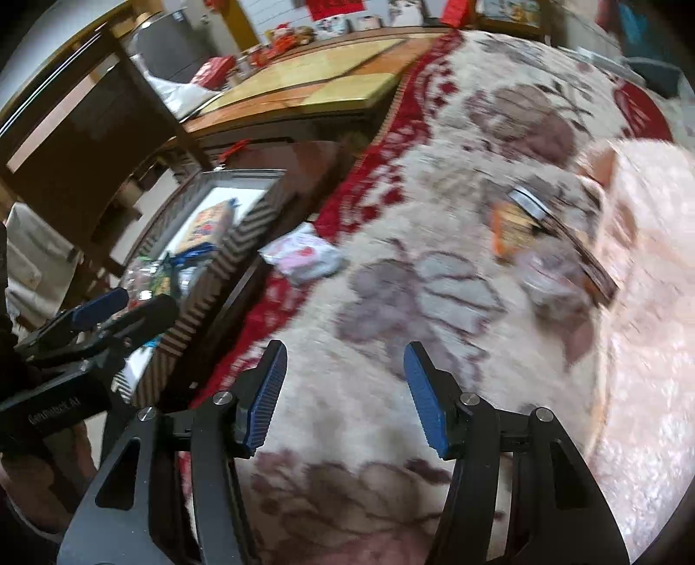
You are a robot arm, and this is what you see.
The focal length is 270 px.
Let me know the depth of the pink-and-white packet at pixel (x=304, y=257).
A) 48 centimetres B) 25 centimetres
B
what's the gap in depth from the orange packet at pixel (x=506, y=230) to the surface at (x=415, y=151)
A) 11 centimetres B) 8 centimetres C) 16 centimetres
A
How far does the camera sit from the surface at (x=439, y=102)?
A) 21 centimetres B) 32 centimetres
B
Checking: how far is the surface at (x=335, y=137) from my camera right now?
A) 107 centimetres B) 55 centimetres C) 29 centimetres
B
